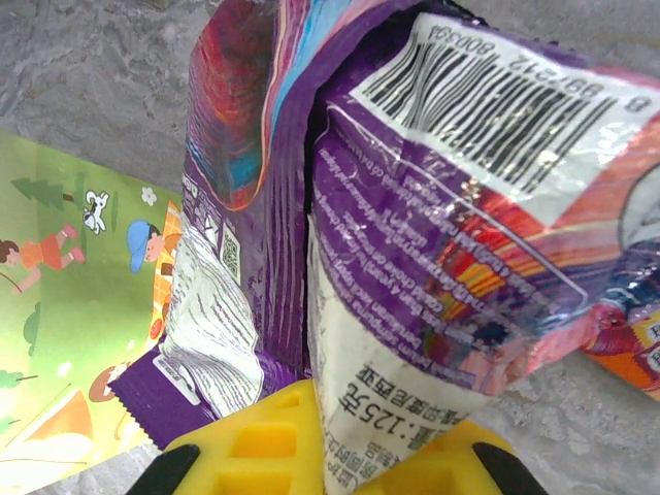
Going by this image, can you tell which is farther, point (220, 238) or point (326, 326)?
point (220, 238)

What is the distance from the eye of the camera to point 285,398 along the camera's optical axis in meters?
0.081

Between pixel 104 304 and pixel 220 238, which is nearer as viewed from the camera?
pixel 220 238

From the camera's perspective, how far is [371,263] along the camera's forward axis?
5.2cm

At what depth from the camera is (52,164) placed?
21.7cm

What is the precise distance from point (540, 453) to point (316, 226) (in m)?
0.278

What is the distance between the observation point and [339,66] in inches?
2.39

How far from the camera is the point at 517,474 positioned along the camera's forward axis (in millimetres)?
55

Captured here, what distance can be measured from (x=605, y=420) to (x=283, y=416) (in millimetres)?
267

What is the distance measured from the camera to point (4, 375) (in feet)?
0.608

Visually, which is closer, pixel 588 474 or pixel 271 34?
pixel 271 34

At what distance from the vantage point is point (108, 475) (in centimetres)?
34.6

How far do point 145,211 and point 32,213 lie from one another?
0.267ft

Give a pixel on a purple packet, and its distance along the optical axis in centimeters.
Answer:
(433, 227), 4.9 centimeters

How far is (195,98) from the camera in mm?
91

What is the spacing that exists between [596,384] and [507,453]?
0.250 m

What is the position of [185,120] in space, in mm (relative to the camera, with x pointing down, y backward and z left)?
(-123, -387, 141)

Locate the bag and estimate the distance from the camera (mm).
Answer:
(217, 320), 112 mm

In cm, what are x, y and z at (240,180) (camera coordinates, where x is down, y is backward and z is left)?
(-1.4, -8.3, 1.9)
